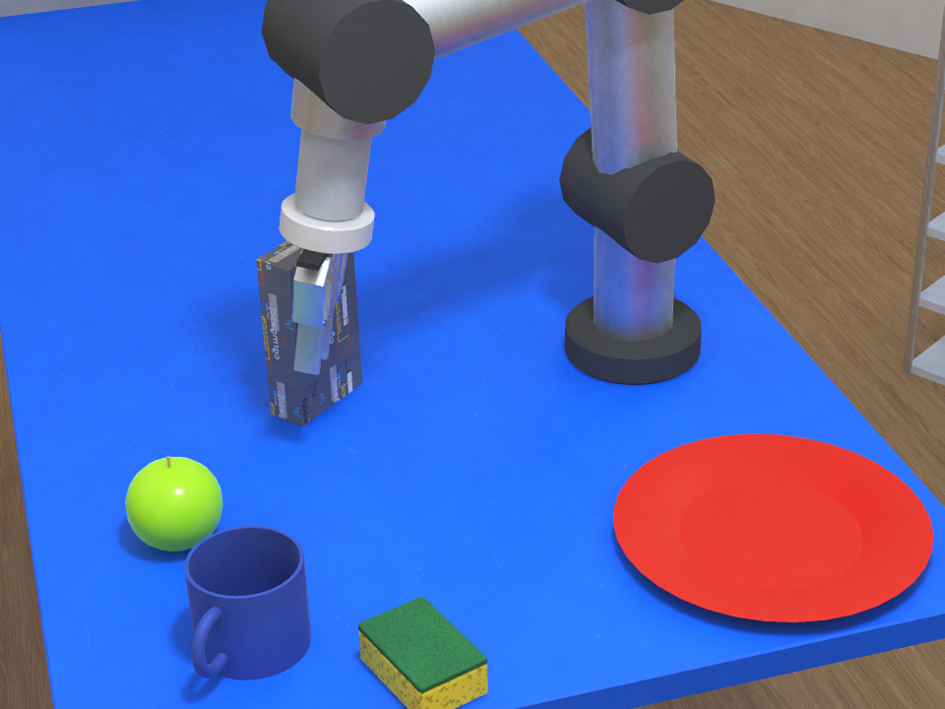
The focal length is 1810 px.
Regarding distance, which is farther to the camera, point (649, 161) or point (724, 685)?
point (649, 161)

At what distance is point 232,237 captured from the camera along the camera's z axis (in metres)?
2.03

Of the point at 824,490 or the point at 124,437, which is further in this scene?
the point at 124,437

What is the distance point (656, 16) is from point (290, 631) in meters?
0.62

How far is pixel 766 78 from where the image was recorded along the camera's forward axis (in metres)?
4.38

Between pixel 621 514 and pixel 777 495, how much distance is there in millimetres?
144

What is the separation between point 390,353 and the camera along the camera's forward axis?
1808mm

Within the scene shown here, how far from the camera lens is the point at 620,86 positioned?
5.282 feet

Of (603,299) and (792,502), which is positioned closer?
(792,502)

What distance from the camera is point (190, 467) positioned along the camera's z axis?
1514 millimetres

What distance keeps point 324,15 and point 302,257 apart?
0.21 meters

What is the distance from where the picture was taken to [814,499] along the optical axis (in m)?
1.57

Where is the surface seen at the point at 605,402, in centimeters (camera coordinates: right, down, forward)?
(12.7, 4.5, 172.0)

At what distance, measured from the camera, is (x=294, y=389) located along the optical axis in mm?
1677

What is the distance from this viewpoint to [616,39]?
1587mm

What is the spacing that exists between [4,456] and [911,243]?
1810mm

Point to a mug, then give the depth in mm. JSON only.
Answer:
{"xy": [249, 621], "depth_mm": 1363}

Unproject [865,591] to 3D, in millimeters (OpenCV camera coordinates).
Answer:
(314, 189, 1446)
